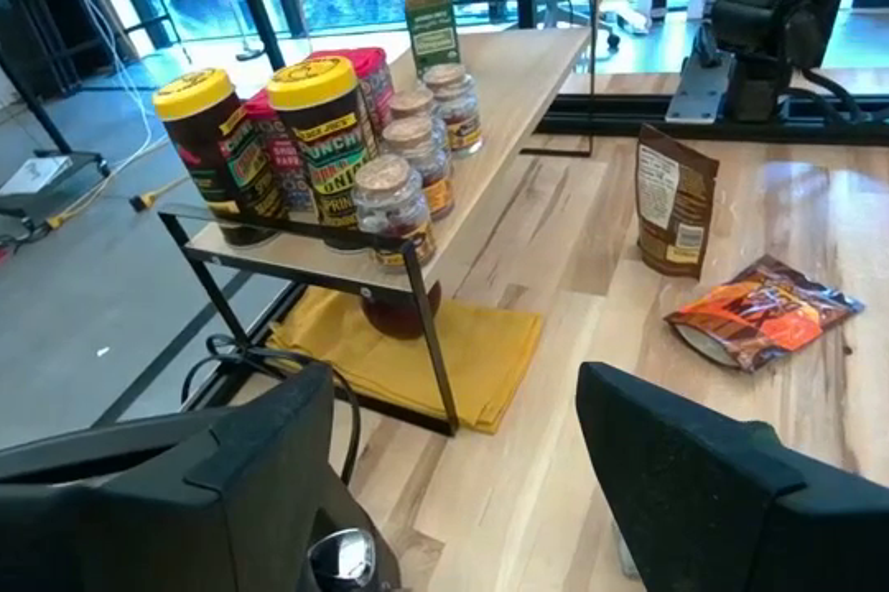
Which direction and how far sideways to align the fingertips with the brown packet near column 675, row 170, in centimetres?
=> Right 20.3 centimetres.
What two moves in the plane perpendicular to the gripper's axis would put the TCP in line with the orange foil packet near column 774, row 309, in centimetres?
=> Right 27.4 centimetres and down 8.7 centimetres.
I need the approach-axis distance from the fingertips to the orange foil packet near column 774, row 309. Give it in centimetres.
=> 27.7 centimetres.
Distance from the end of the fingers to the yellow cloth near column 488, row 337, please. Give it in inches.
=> 13.7 inches.
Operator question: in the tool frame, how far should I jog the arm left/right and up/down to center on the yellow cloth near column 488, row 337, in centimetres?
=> Right 6.6 centimetres and down 12.7 centimetres.
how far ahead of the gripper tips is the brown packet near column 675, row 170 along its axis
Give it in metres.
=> 0.320 metres.
